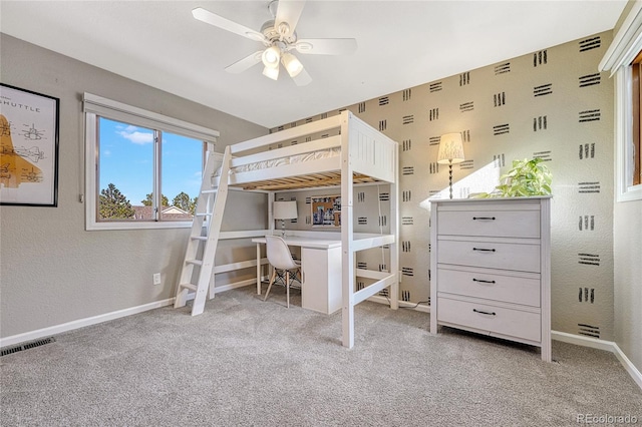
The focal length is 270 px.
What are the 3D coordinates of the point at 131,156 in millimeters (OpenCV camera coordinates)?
(-1928, -578, 2740)

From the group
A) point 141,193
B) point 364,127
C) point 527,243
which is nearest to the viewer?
point 527,243

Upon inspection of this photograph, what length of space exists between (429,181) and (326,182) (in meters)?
1.15

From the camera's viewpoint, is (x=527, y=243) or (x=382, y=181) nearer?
(x=527, y=243)

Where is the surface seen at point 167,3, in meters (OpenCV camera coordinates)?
(-0.99, -1.35, 1.72)

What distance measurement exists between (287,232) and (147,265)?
5.78 ft

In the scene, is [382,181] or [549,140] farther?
[382,181]

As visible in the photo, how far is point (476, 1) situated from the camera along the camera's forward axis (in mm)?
1709

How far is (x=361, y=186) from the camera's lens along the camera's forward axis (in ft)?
10.7

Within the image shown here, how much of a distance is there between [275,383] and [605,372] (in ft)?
6.67

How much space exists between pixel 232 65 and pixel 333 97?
1406 mm

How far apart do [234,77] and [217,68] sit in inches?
7.4

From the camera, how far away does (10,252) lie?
2.04 meters

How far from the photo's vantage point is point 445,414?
1.32 metres

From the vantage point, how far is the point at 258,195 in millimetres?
4008

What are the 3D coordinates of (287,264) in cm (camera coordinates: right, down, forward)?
(-36, 54, 286)

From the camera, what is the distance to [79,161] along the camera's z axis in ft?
7.74

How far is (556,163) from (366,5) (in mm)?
1886

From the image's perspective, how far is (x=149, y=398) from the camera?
145 cm

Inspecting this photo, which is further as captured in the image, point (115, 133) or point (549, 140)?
point (115, 133)

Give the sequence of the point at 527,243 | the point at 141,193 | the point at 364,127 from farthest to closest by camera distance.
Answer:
the point at 141,193, the point at 364,127, the point at 527,243

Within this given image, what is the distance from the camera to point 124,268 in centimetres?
263

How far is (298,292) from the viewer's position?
3490 millimetres
